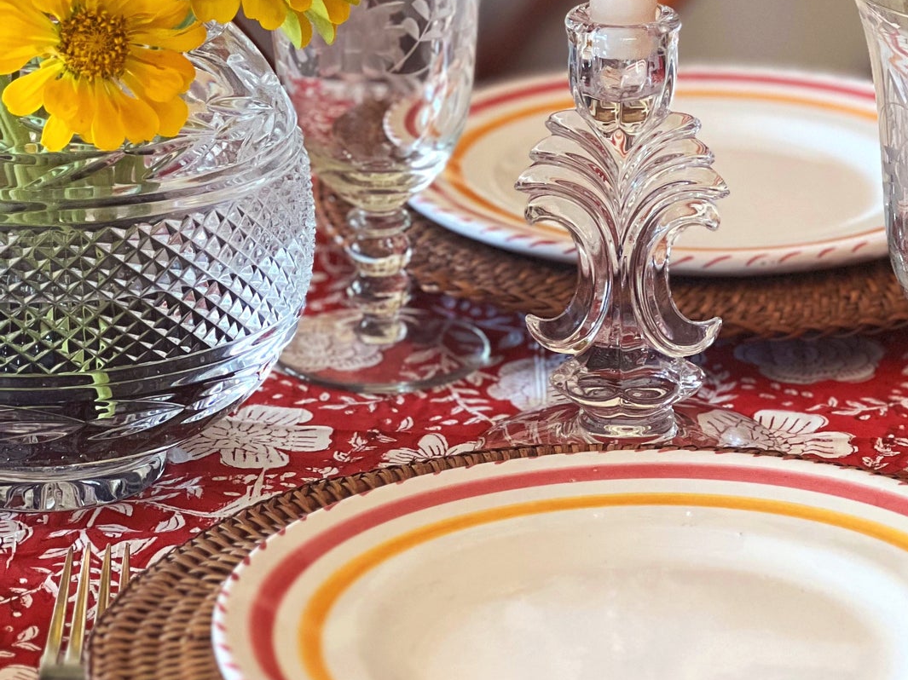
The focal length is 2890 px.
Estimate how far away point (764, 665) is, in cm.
87.2
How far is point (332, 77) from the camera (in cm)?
112.7
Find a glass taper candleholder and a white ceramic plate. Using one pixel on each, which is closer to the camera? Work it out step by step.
Glass taper candleholder: pixel (621, 239), depth ≈ 106.3 cm
White ceramic plate: pixel (648, 642), depth ≈ 88.4 cm
Depths: 88.4 < 106.3
Answer: white ceramic plate
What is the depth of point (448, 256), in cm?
118.6
